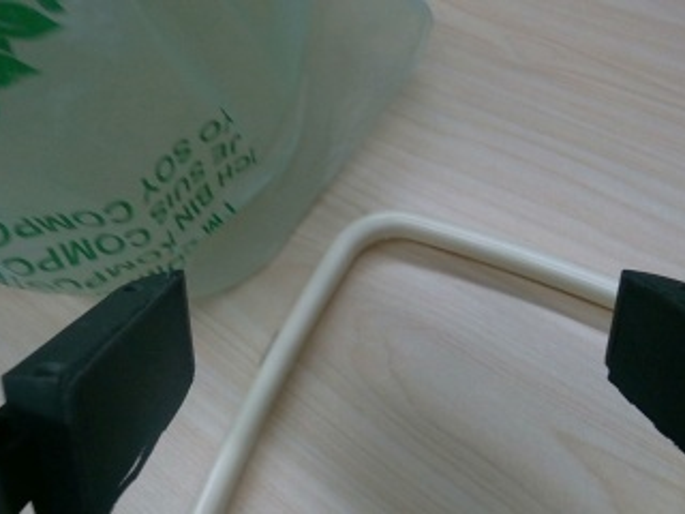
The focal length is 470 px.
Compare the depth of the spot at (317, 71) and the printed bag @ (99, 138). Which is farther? the spot at (317, 71)
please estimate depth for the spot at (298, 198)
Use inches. 8.5in
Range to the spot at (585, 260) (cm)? 18.5cm
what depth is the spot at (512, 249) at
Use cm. 18.5cm
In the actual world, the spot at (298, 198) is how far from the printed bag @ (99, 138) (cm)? 10.4cm
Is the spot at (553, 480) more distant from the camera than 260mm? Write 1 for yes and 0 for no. 0
